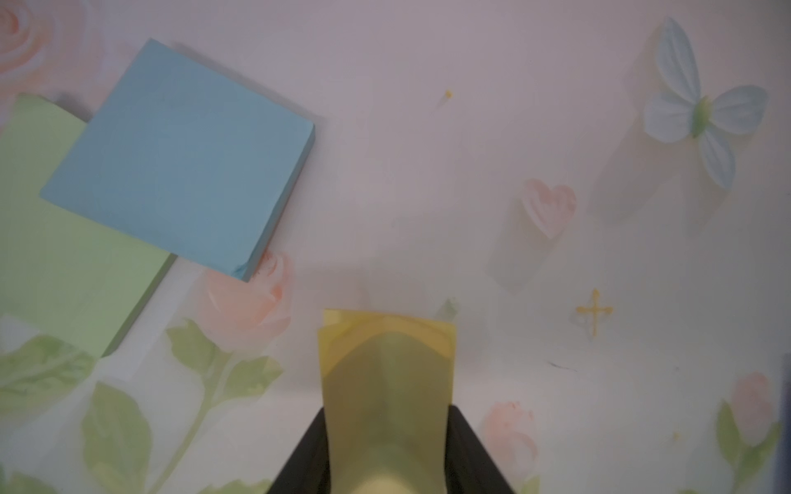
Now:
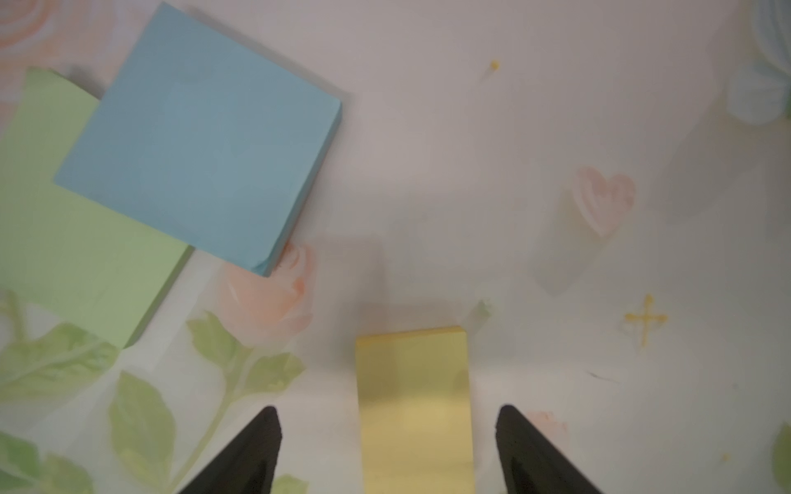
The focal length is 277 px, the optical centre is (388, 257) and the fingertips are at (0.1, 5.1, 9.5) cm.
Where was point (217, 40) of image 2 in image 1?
[202, 73]
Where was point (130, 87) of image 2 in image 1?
[119, 112]
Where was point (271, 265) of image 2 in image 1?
[250, 271]
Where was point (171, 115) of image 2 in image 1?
[157, 138]
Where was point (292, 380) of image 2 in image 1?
[270, 383]
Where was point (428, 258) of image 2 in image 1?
[397, 263]
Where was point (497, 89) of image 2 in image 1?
[451, 114]
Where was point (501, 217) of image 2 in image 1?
[460, 225]
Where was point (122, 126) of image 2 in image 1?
[112, 146]
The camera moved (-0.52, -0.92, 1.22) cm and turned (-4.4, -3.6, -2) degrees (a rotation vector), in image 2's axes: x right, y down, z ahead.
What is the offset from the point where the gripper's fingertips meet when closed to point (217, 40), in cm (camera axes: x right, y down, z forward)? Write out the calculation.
In image 1: (202, 73)
Lens distortion: small
Corrected for the turn = (202, 73) rotated by (4.4, 3.6, 2) degrees = (224, 43)
Parallax in x = 224 - 217 = 7 px, too small to triangulate
Depth by eye: about 11.1 cm
Right of the camera: about -6.9 cm
Down from the camera: about -8.2 cm
From the fingertips = (right, down, depth) - fingertips = (-6.9, -8.2, 11.1) - (0.1, 5.1, 9.5) = (-7.0, -13.3, 1.6) cm
Would closing now pinch that exact spot? no
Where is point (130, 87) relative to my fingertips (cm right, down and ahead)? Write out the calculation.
In image 1: (119, 112)
Lens distortion: small
Corrected for the turn = (119, 112) rotated by (4.4, 3.6, 2) degrees = (146, 84)
Parallax in x = 146 - 130 = 16 px
Pixels from centre = 146 - 388 = -242 px
Depth = (focal length * move right - pixels from centre * move ahead) / parallax = (277 * (-0.52) - (-242) * 1.22) / 16 = (-144.04 - (-295.24)) / 16 = 151.2 / 16 = 9.4 cm
Right of the camera: about -8.8 cm
Down from the camera: about -5.5 cm
From the fingertips = (right, down, depth) - fingertips = (-8.8, -5.5, 9.4) - (0.1, 5.1, 9.5) = (-8.9, -10.6, -0.1) cm
Would closing now pinch that exact spot? no
